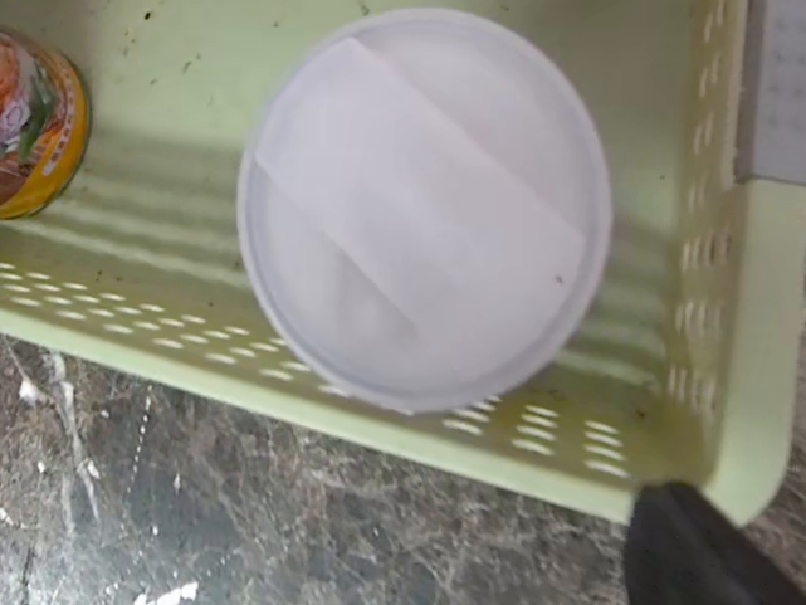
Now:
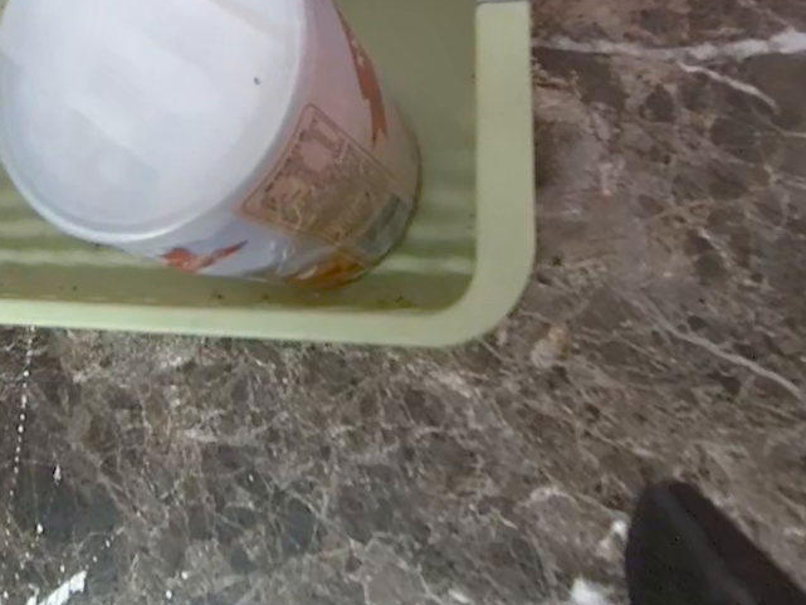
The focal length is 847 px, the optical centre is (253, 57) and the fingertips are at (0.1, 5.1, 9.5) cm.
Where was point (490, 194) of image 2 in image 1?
[748, 388]
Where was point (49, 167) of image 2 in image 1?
[297, 294]
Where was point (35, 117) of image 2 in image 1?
[286, 238]
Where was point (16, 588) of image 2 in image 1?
[127, 581]
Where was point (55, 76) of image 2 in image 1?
[314, 201]
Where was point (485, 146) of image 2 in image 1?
[749, 337]
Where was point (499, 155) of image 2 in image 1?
[765, 351]
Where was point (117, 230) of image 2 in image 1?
[363, 385]
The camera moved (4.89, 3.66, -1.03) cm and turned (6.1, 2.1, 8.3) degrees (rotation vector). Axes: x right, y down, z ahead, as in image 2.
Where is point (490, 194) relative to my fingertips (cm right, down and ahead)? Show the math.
In image 1: (748, 388)
Lens distortion: small
Corrected for the turn = (748, 388) rotated by (-6.1, -2.1, -8.3) degrees = (777, 412)
Shift in x = 777 - 490 = 287 px
Pixels from centre = 777 - 253 = 524 px
Depth = (focal length * move right - pixels from centre * move ahead) / shift = (847 * 4.89 - 524 * (-1.03)) / 287 = (4141.83 - (-539.72)) / 287 = 4681.55 / 287 = 16.3 cm
Right of the camera = (x - centre x) * depth / focal length = (490 - 253) * 16.3 / 847 = 4.6 cm
Down from the camera = (y - centre y) * depth / focal length = (194 - 57) * 16.3 / 847 = 2.6 cm
From the fingertips = (right, down, depth) - fingertips = (4.6, 2.6, 16.3) - (0.1, 5.1, 9.5) = (4.5, -2.5, 6.8) cm
Would closing now pinch that exact spot? no
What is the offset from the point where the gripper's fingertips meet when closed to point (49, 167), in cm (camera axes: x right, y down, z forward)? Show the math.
In image 1: (297, 294)
Lens distortion: small
Corrected for the turn = (297, 294) rotated by (-6.1, -2.1, -8.3) degrees = (309, 387)
Shift in x = 309 - 49 = 260 px
Pixels from centre = 309 - 253 = 56 px
Depth = (focal length * move right - pixels from centre * move ahead) / shift = (847 * 4.89 - 56 * (-1.03)) / 260 = (4141.83 - (-57.68)) / 260 = 4199.51 / 260 = 16.2 cm
Right of the camera = (x - centre x) * depth / focal length = (49 - 253) * 16.2 / 847 = -3.9 cm
Down from the camera = (y - centre y) * depth / focal length = (167 - 57) * 16.2 / 847 = 2.1 cm
From the fingertips = (right, down, depth) - fingertips = (-3.9, 2.1, 16.2) - (0.1, 5.1, 9.5) = (-4.0, -3.0, 6.7) cm
Would closing now pinch that exact spot? no
